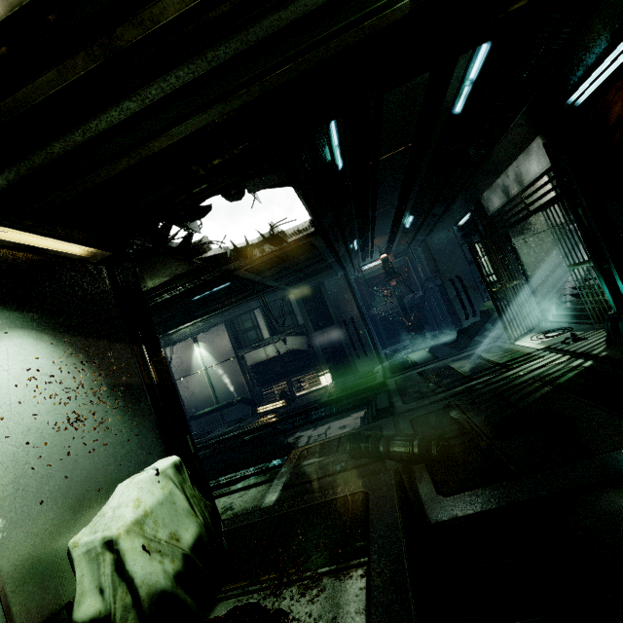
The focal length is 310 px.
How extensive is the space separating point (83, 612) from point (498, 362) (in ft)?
26.3

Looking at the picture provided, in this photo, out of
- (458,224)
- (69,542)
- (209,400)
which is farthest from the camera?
(209,400)

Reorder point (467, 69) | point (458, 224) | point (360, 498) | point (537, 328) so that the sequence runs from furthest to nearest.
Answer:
point (458, 224) → point (537, 328) → point (467, 69) → point (360, 498)

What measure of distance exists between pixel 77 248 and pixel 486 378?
7309 millimetres

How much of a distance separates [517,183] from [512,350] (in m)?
4.14

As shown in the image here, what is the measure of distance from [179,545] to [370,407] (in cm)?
732

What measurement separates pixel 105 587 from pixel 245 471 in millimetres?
5408

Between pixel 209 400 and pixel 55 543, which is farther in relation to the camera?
pixel 209 400

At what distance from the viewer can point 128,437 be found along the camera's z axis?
2.99m

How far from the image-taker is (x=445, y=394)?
6.61m

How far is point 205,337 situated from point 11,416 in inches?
518

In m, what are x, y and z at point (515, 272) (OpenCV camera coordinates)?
(6.04, -1.17, 9.22)

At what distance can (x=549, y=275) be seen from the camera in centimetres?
931

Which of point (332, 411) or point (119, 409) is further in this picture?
point (332, 411)

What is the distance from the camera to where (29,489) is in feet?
6.95

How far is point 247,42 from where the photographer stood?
5.65 feet

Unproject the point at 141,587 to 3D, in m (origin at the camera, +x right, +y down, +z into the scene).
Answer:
(-0.98, 1.59, 1.80)

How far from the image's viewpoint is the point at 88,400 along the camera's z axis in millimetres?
2750

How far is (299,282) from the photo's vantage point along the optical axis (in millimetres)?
11836

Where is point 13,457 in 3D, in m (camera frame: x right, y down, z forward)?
(-2.01, 0.98, 2.10)

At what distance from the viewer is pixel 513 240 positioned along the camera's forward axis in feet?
31.2

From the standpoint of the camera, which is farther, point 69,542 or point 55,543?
point 55,543

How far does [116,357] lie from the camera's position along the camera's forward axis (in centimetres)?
321
